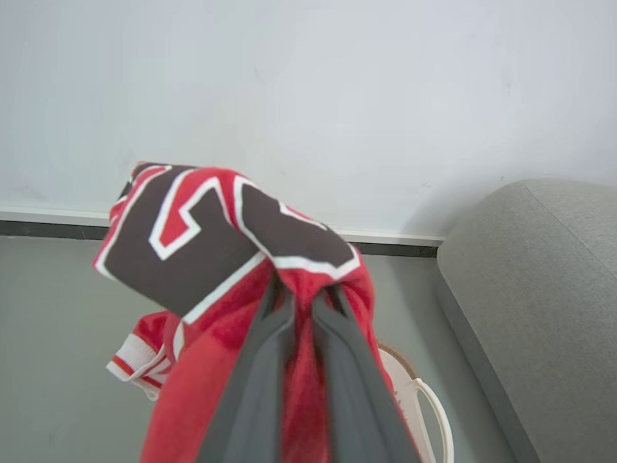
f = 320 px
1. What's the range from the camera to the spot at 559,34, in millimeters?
517 mm
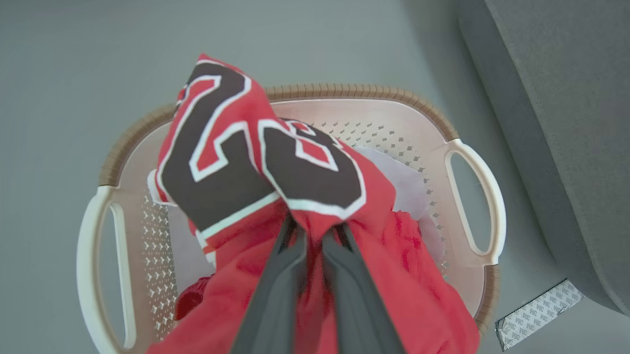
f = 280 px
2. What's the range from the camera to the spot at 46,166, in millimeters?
307 mm
